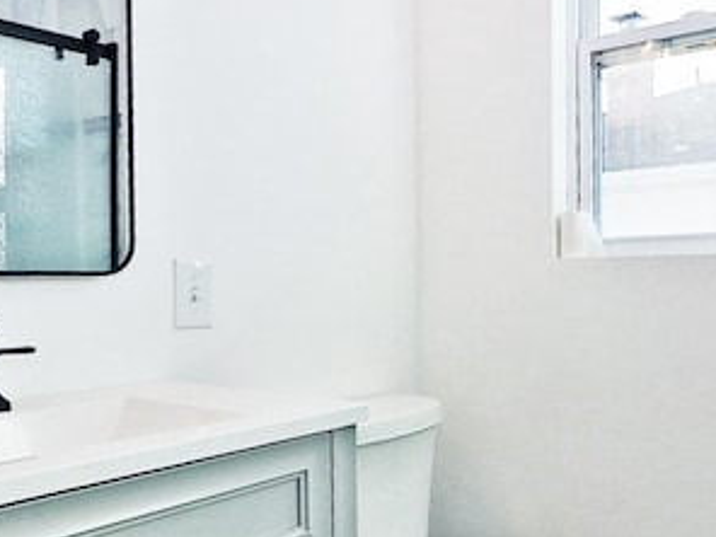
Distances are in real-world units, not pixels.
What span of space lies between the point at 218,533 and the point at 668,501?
3.29 ft

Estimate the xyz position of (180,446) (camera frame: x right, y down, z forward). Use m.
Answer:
(-0.19, 0.19, 0.84)

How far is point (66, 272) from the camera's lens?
129 cm

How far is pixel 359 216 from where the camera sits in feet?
5.82

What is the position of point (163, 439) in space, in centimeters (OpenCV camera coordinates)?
(-21, 19, 86)

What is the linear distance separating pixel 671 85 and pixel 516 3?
40 centimetres

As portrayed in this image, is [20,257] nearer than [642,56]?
Yes

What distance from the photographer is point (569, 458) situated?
1.63 metres

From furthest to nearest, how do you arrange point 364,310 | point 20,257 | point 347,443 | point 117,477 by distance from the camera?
1. point 364,310
2. point 20,257
3. point 347,443
4. point 117,477

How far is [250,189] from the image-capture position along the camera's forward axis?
1.55 m

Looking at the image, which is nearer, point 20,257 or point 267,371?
point 20,257

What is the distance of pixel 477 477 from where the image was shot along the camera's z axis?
5.82 ft

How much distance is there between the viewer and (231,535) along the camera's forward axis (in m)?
0.91

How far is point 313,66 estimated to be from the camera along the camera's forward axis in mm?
1699

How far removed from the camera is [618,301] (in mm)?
1564

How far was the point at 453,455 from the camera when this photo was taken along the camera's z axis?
1.82m

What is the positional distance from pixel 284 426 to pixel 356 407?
0.13 meters

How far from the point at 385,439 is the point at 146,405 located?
1.55 feet

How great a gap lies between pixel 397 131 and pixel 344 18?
0.29m

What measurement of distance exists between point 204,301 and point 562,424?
0.81 meters

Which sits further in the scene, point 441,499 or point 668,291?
point 441,499

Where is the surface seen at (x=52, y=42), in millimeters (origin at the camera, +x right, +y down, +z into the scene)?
(-481, -357, 1317)

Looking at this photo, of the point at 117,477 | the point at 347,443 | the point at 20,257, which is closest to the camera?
the point at 117,477
